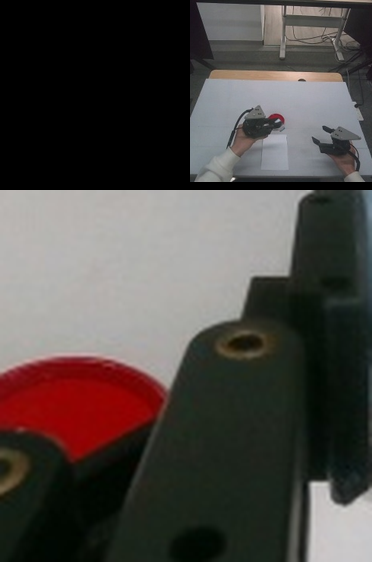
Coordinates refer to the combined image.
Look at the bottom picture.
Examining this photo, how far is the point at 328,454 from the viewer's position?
9.0 cm

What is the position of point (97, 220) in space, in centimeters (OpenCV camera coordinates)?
(-3.6, -6.6, 30.6)

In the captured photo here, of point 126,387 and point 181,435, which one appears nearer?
point 181,435

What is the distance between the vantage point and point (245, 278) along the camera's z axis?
0.286m

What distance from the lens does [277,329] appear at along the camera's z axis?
0.268 ft

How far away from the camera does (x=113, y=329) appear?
0.272m

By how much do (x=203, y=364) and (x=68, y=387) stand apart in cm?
16.9

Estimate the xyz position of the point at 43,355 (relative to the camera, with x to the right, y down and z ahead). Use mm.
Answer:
(-48, -8, 266)

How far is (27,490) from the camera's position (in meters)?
0.065

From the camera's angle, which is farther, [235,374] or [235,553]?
[235,374]

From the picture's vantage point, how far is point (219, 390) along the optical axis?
7.3 cm

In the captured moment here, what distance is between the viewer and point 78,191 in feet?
1.036

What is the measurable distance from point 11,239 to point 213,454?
0.826 ft

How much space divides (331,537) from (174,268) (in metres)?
0.128

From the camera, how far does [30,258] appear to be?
293 mm
